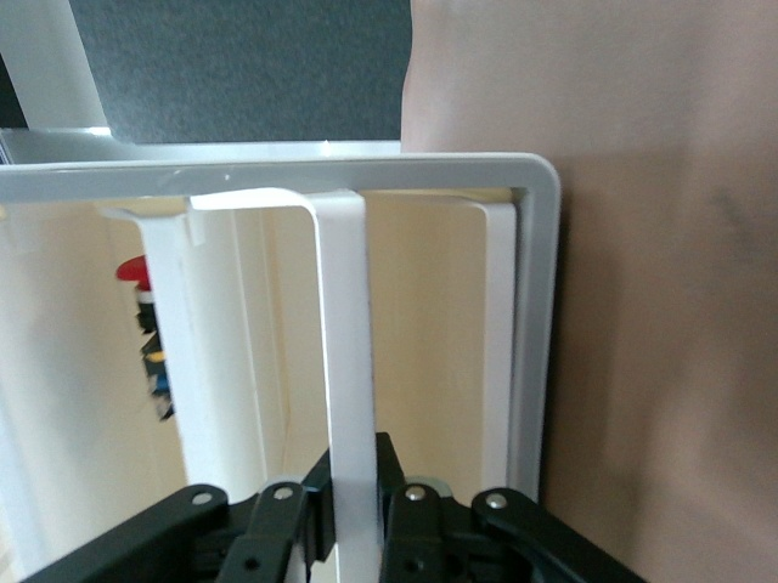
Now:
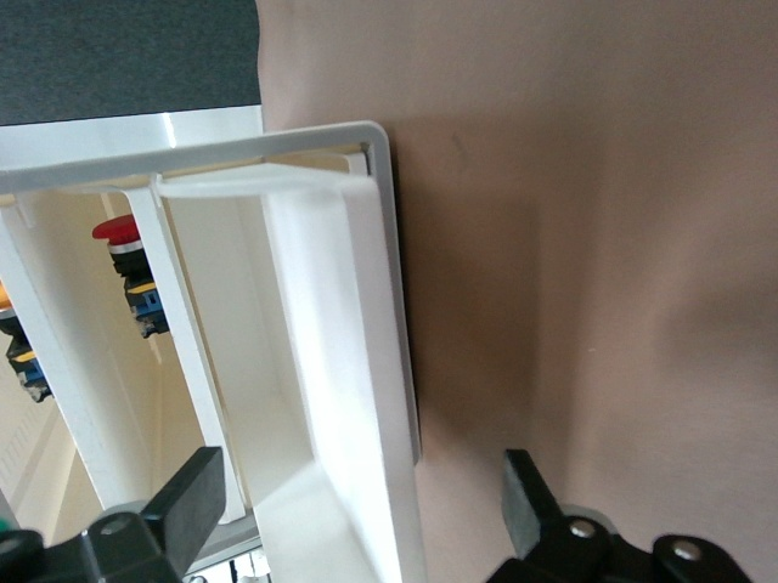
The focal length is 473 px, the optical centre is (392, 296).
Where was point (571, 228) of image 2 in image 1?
out of view
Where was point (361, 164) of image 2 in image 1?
[507, 220]
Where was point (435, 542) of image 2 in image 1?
out of view
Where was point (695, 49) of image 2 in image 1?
out of view
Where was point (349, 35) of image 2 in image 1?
[519, 29]
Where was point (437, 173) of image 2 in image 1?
[653, 256]
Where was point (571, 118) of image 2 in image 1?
out of view
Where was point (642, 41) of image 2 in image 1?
out of view
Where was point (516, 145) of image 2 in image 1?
out of view
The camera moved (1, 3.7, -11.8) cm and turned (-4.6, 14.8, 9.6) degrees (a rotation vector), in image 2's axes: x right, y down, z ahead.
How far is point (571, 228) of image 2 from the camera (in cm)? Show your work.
Match in image 1: out of view, so can't triangulate
Depth by eye: about 18.4 cm
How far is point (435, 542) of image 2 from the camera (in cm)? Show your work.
Match in image 1: out of view, so can't triangulate
Depth by eye: about 41.7 cm
